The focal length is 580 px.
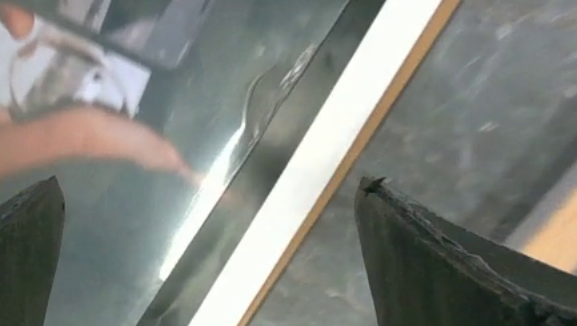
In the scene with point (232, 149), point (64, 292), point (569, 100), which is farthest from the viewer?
point (64, 292)

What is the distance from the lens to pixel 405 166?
218 millimetres

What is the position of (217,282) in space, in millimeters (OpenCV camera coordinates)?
(-29, 48, 232)

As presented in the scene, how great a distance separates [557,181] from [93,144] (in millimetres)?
177

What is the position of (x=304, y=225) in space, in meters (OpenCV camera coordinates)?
(0.005, 0.024, 0.225)

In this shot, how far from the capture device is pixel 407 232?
0.377 feet

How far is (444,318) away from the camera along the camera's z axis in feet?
0.32

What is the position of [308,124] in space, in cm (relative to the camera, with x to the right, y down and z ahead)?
(0.7, -1.5, 21.9)

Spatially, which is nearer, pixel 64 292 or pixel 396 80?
pixel 396 80

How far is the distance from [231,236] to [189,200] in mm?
22

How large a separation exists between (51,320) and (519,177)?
7.89 inches

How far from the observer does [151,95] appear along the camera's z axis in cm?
23.1

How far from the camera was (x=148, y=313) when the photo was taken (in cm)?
24.0

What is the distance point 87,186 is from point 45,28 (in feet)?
0.24

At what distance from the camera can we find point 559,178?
0.681 ft

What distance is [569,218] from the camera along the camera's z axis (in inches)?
8.20

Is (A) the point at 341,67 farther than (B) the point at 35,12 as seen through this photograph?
No

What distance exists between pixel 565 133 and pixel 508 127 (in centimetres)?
1.8

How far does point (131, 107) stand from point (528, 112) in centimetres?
14.9

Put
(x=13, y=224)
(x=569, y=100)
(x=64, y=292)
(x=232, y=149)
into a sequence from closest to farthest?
(x=13, y=224)
(x=569, y=100)
(x=232, y=149)
(x=64, y=292)

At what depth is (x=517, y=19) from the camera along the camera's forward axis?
0.674 feet

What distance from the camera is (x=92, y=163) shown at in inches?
9.45
